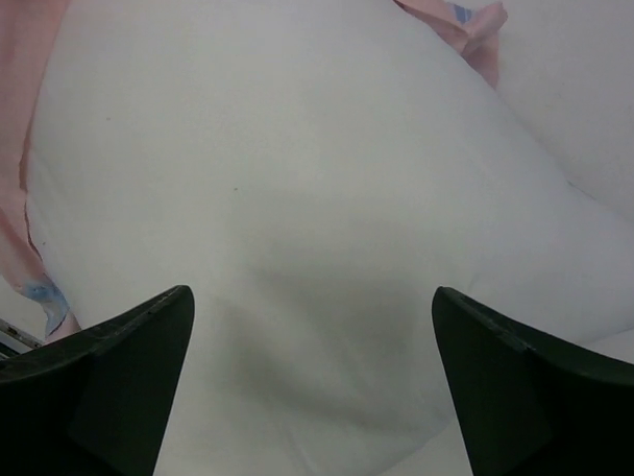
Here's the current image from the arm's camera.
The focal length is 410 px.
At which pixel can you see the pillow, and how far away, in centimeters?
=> (294, 165), 19.0 cm
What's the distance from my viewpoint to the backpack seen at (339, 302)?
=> I can't spot any backpack.
